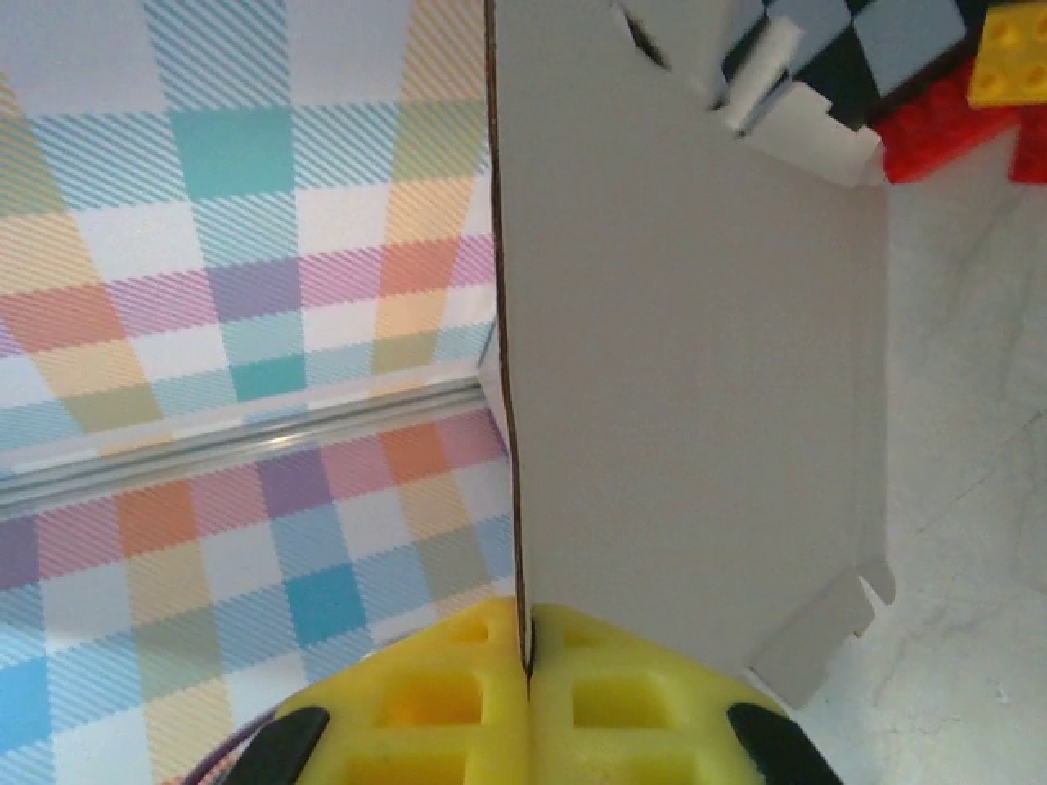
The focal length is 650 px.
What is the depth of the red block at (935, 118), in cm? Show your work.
Physical span ≈ 3.3 cm
Edges: (921, 94), (959, 156)
Apparent span = √((959 − 921)² + (156 − 94)²) = 73 px
Distance from the camera = focal length × physical span / apparent span = 650 × 3.3 / 73 = 29.4 cm
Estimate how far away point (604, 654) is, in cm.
7.4
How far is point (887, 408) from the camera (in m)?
0.37
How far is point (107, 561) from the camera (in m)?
0.79
